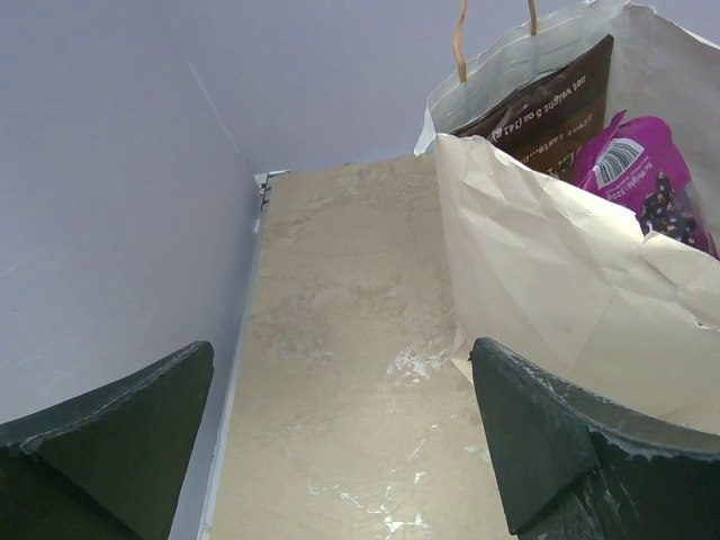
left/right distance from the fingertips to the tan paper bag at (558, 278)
Maybe 12.4 centimeters right.
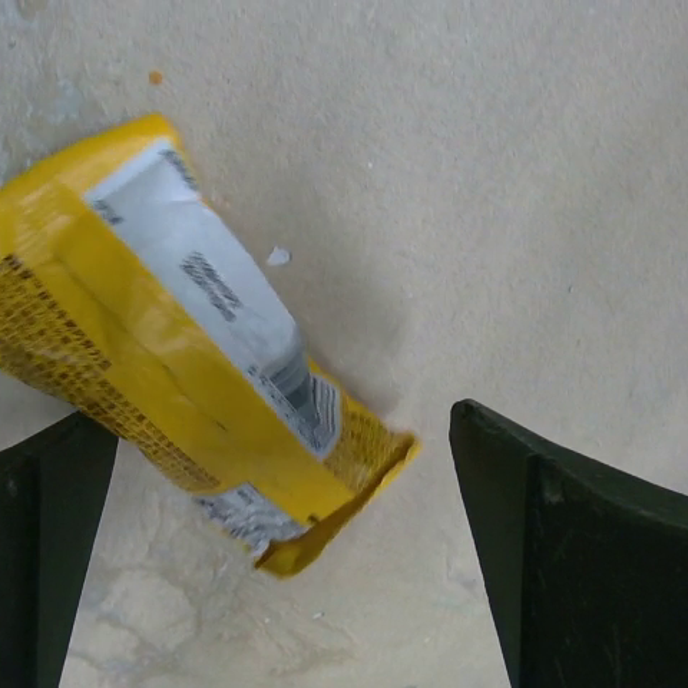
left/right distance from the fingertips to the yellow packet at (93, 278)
Maybe 3.8 centimeters left.
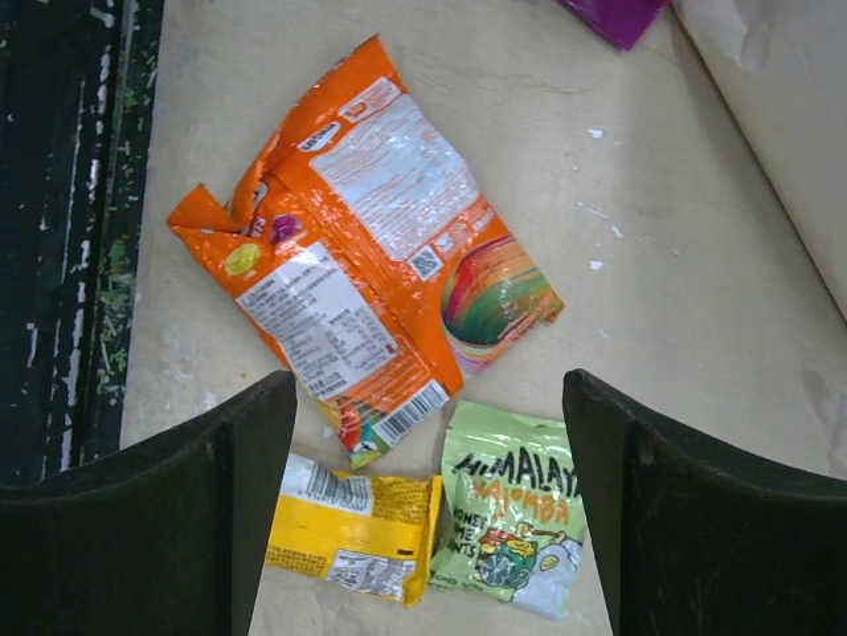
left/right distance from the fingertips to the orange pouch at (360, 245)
Maybe 2.9 centimeters left.
